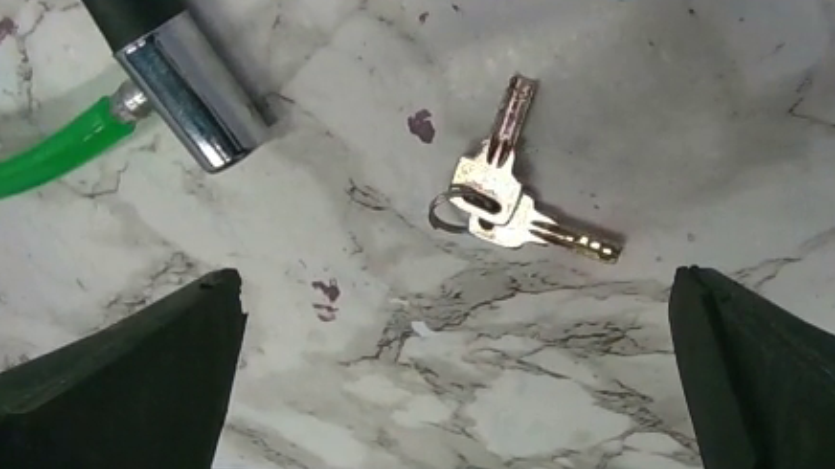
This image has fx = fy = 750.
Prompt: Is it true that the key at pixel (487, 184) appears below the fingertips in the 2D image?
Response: No.

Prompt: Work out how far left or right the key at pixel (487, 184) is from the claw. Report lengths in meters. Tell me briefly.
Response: Roughly 0.005 m right for the key at pixel (487, 184).

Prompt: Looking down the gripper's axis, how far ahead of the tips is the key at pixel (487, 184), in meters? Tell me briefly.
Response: The key at pixel (487, 184): 0.046 m.

